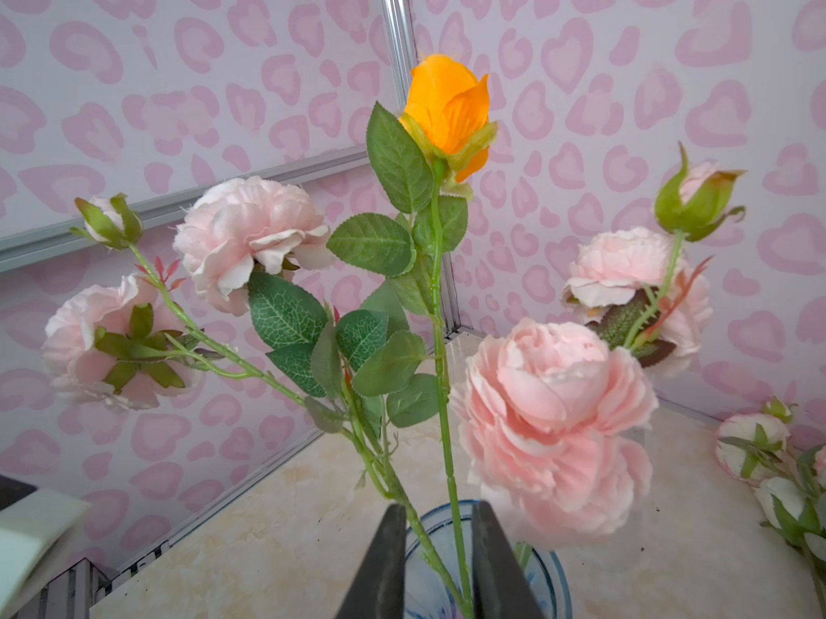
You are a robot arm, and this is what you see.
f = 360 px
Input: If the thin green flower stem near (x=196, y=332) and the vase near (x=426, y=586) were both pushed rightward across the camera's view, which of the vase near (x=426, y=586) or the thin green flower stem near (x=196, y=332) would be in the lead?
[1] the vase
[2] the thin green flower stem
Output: 1
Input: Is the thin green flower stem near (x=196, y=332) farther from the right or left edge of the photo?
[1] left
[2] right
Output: 2
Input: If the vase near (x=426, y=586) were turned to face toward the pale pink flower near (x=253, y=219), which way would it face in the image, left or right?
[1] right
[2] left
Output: 2
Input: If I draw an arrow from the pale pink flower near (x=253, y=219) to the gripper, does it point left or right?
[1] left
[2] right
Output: 2
